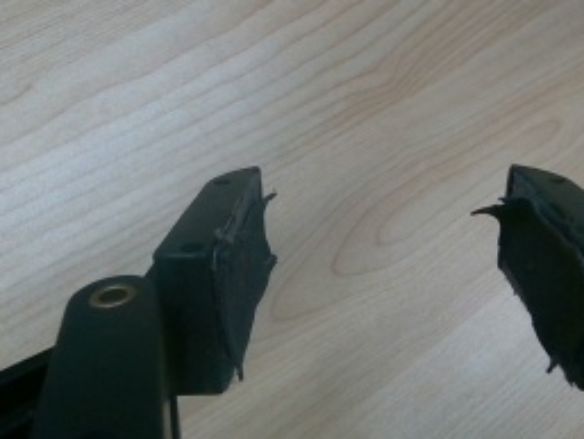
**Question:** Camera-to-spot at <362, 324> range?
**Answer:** About 19.2 centimeters.

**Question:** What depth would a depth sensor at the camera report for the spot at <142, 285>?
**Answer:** About 8.1 centimeters.

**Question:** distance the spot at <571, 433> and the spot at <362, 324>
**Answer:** About 9.6 centimeters.

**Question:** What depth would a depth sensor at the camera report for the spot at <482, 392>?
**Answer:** About 18.8 centimeters.

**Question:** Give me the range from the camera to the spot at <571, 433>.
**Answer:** About 18.6 centimeters.

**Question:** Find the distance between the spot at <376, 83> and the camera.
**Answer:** About 21.3 centimeters.

